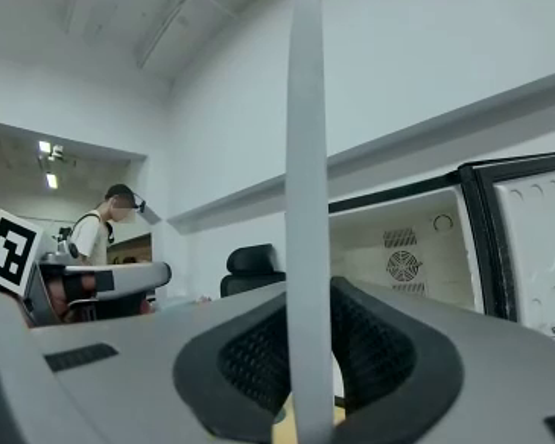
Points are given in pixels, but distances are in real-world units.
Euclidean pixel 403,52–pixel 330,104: 37 centimetres
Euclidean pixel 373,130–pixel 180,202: 166 centimetres
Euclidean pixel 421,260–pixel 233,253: 108 centimetres
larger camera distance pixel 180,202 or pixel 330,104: Pixel 180,202
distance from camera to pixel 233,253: 140 centimetres
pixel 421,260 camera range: 50 centimetres
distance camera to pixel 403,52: 63 centimetres
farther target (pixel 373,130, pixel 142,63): Pixel 142,63
